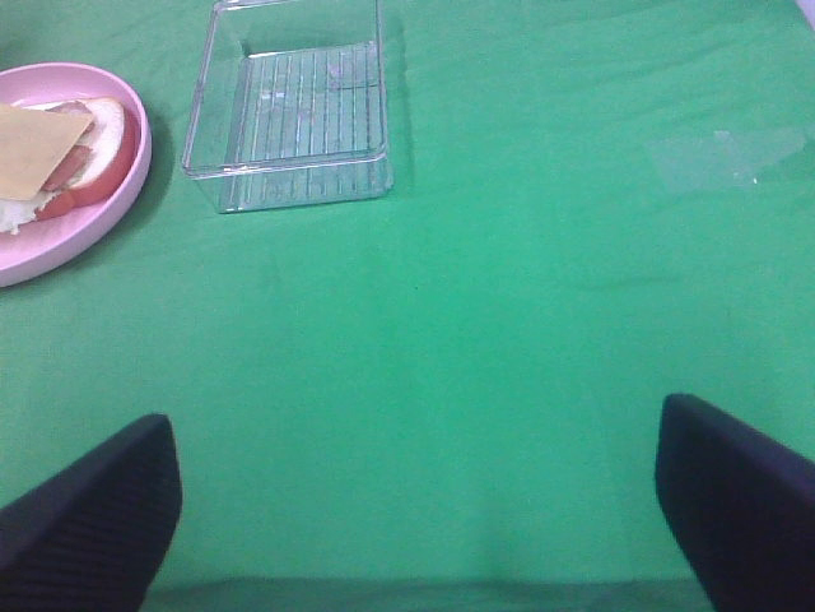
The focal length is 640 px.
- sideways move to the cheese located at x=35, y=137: Left 25.3 centimetres
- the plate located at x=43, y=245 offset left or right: Left 23.5 centimetres
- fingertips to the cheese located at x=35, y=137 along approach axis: 36.1 centimetres
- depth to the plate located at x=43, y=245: 42.8 centimetres
